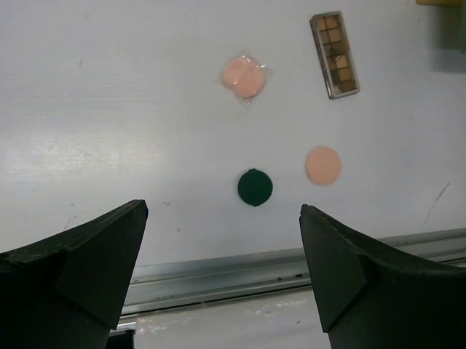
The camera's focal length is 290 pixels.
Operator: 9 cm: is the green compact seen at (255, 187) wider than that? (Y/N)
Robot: N
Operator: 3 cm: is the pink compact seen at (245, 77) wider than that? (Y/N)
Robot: Y
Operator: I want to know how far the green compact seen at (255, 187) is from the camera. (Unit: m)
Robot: 0.416 m
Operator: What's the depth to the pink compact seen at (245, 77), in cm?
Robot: 40.4 cm
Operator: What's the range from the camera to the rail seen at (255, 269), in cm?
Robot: 42.9 cm
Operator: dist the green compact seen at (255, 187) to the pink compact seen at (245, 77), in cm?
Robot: 15.7 cm
